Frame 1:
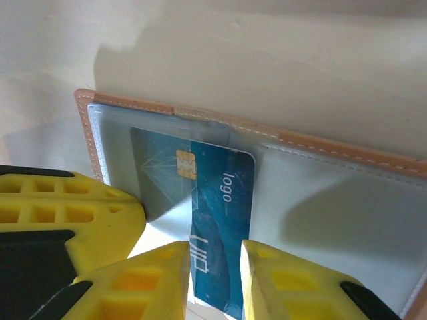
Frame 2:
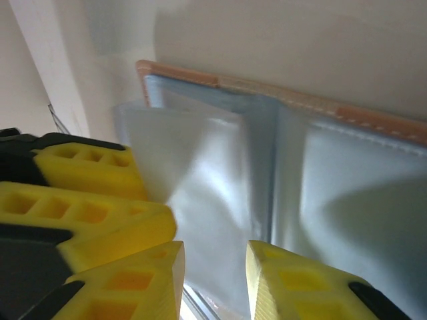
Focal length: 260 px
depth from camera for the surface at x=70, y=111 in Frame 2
386 mm

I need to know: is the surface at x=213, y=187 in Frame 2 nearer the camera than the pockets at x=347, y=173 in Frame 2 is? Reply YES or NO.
NO

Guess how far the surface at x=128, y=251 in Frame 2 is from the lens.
89 mm

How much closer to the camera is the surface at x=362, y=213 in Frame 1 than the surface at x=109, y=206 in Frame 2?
21 mm

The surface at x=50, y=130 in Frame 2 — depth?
573 mm

